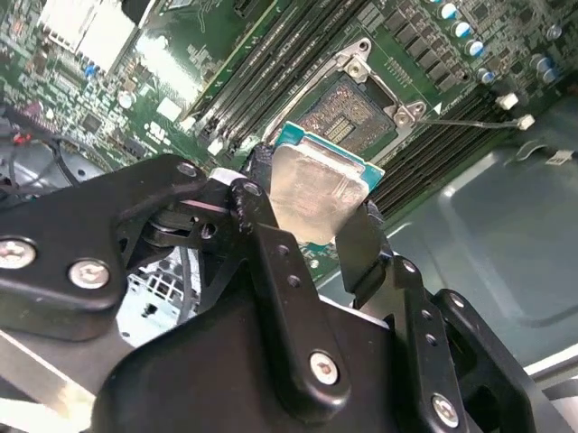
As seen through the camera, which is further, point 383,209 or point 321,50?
point 383,209

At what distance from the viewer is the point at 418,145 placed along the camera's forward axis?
0.822ft

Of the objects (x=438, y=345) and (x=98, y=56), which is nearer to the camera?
(x=438, y=345)

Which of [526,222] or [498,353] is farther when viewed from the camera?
[526,222]

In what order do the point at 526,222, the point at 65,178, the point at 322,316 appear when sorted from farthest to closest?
1. the point at 65,178
2. the point at 526,222
3. the point at 322,316

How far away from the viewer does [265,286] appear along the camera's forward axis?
0.248 feet

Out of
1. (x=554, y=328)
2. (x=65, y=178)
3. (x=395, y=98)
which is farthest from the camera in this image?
(x=65, y=178)

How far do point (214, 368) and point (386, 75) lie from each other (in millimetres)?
215

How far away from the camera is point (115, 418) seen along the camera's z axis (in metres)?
0.05

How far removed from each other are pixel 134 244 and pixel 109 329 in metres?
0.03

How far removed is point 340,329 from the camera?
0.08 m

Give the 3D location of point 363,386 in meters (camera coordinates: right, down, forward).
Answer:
(0.015, 0.034, 0.071)

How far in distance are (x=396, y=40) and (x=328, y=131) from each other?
69 millimetres

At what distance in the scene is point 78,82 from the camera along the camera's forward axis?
0.766 ft

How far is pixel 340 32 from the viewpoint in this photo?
0.699 feet

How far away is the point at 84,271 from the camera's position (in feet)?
0.20

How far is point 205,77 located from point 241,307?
0.637ft

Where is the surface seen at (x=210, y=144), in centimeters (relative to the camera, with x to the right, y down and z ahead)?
(-5.1, -4.7, 23.8)

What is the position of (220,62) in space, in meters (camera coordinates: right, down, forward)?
(-0.042, -0.096, 0.225)

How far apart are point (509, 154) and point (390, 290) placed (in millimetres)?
196

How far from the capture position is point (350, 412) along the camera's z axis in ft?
0.21

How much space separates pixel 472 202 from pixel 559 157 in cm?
5.5

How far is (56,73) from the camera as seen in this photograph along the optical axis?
0.23 meters
